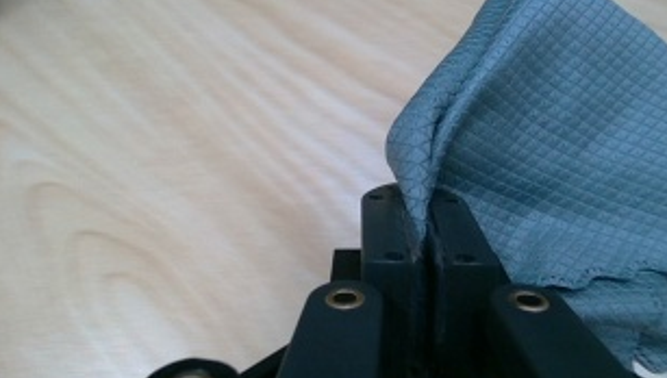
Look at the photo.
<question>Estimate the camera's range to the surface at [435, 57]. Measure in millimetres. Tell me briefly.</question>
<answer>In this image, the depth of the surface at [435, 57] is roughly 189 mm.</answer>
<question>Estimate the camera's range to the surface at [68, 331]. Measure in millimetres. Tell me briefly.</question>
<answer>In this image, the depth of the surface at [68, 331] is roughly 143 mm.</answer>
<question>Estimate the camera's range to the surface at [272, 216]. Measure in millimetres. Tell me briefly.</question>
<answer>In this image, the depth of the surface at [272, 216] is roughly 156 mm.</answer>
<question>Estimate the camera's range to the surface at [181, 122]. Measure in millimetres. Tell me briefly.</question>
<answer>In this image, the depth of the surface at [181, 122] is roughly 185 mm.</answer>
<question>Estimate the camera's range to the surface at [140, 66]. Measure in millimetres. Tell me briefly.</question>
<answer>In this image, the depth of the surface at [140, 66] is roughly 206 mm.</answer>
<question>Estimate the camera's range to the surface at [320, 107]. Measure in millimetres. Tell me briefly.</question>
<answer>In this image, the depth of the surface at [320, 107] is roughly 181 mm.</answer>
